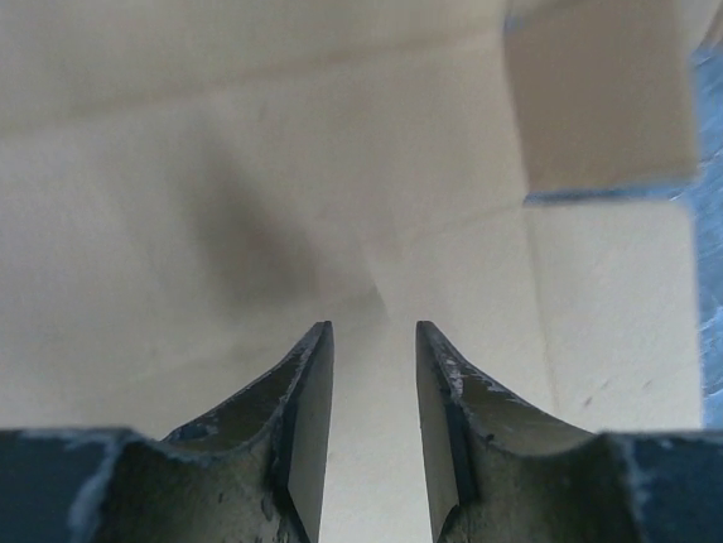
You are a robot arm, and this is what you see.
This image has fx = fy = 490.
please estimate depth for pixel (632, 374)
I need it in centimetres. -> 21.2 centimetres
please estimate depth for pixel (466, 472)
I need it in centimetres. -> 6.9 centimetres
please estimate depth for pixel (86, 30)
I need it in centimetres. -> 12.8 centimetres
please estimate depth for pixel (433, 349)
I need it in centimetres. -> 11.8 centimetres
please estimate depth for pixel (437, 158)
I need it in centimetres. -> 16.2 centimetres
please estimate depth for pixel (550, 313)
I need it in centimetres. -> 19.1 centimetres
